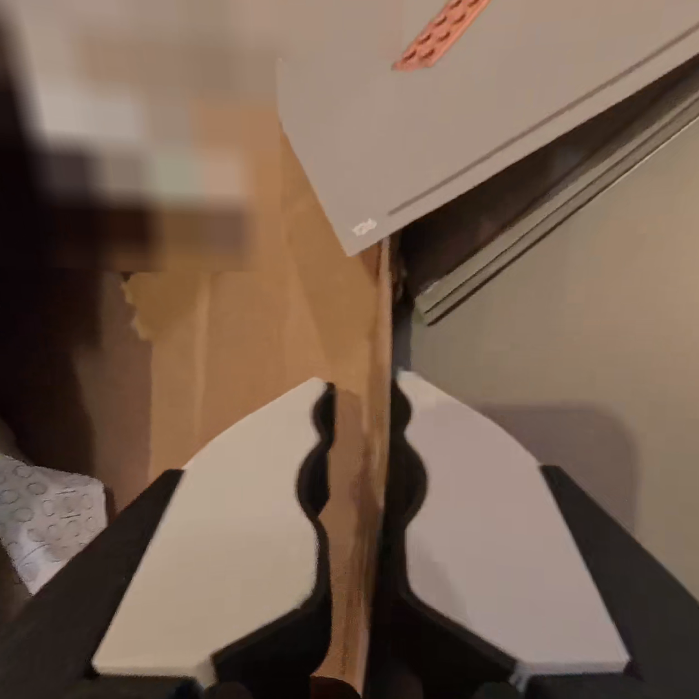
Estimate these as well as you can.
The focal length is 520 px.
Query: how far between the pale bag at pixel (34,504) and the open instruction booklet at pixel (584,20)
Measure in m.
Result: 0.211 meters.
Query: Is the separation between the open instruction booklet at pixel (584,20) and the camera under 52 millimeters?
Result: No.
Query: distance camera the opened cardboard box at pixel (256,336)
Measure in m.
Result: 0.174 meters.
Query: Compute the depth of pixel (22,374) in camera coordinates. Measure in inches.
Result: 9.9 inches.
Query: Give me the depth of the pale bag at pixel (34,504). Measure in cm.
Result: 17.9 centimeters.
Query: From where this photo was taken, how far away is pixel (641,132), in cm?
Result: 11.8 centimeters.
